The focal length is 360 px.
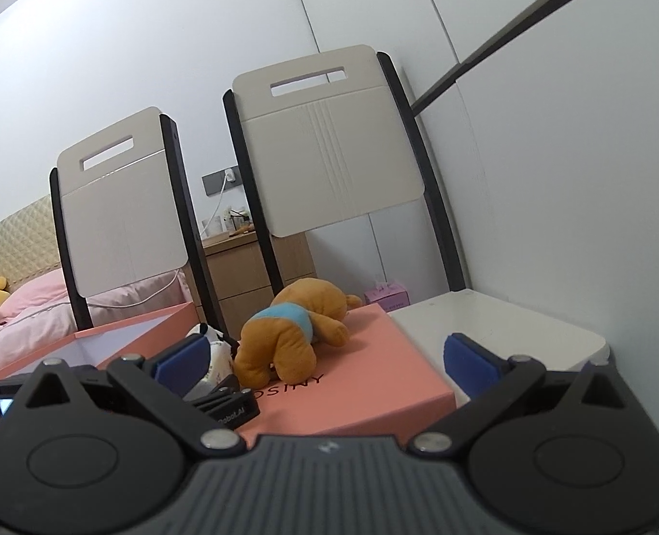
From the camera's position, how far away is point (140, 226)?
0.627m

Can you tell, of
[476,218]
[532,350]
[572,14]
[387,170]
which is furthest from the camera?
[387,170]

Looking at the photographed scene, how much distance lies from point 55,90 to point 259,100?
1.578 meters

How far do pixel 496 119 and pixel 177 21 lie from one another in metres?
1.655

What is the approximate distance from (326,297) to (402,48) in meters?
0.502

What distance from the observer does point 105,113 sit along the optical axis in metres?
1.345

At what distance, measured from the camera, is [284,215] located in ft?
2.051

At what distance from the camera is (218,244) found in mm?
1050

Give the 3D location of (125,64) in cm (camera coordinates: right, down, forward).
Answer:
(-98.3, -96.2, 132.7)

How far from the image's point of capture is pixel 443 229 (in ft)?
2.080

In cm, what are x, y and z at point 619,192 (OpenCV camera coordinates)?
(25.5, -6.2, 23.5)

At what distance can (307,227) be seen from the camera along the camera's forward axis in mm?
628

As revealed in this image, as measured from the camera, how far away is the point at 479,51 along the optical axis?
369 millimetres

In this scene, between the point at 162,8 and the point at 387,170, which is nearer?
the point at 387,170

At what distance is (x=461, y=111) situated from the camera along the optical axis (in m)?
0.470

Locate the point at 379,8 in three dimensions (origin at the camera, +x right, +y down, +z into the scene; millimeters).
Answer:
(107, -546, 616)

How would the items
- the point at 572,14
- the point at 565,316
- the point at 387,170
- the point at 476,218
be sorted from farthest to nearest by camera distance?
1. the point at 387,170
2. the point at 476,218
3. the point at 565,316
4. the point at 572,14

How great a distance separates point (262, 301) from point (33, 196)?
137.9 centimetres

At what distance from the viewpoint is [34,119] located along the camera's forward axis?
1301 millimetres

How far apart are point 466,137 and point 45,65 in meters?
2.127

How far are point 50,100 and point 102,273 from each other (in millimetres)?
1477

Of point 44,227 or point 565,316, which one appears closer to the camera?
point 565,316

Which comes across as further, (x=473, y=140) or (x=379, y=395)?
(x=473, y=140)
